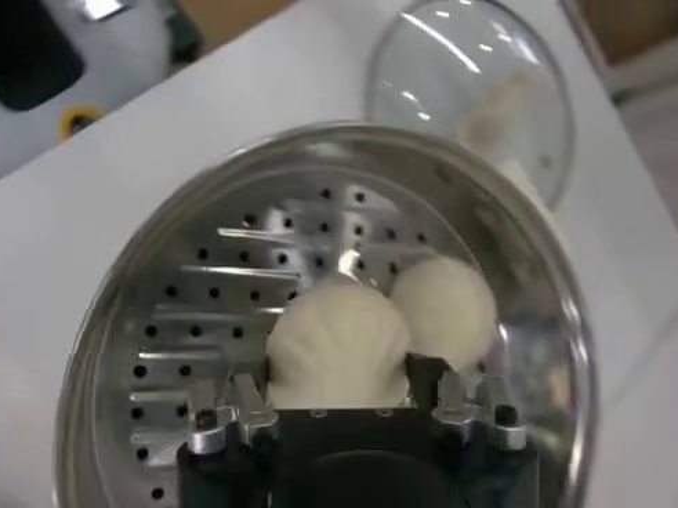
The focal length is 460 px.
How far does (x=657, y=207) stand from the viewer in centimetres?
64.6

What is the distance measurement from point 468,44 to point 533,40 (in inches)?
3.75

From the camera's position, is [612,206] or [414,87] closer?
[414,87]

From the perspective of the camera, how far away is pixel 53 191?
14.55 inches

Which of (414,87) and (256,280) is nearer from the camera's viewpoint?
(256,280)

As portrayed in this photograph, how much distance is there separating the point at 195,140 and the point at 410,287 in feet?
0.83

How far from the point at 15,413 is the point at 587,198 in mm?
661

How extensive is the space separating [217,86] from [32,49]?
1.806 feet

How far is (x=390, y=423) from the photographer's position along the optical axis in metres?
0.15

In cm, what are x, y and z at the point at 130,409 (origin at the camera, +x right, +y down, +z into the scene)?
(-11.6, 8.7, 24.6)

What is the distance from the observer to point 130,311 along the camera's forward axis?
0.821ft

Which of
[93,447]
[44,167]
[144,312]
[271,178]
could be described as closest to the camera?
[93,447]

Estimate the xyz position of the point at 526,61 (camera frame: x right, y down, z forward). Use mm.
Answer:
(234, -240, 580)

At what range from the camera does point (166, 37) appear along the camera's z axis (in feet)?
3.17

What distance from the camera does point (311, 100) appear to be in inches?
18.41

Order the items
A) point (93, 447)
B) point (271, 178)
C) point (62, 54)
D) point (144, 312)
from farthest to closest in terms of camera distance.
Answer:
point (62, 54)
point (271, 178)
point (144, 312)
point (93, 447)

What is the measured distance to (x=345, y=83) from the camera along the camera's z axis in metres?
0.48

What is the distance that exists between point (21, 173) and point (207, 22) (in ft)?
3.53

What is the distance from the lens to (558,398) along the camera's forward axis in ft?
0.99

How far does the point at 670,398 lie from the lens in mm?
550

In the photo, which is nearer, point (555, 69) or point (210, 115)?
point (210, 115)

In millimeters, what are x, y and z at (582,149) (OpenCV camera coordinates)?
(313, -134, 600)

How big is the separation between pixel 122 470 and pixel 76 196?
24.1 cm
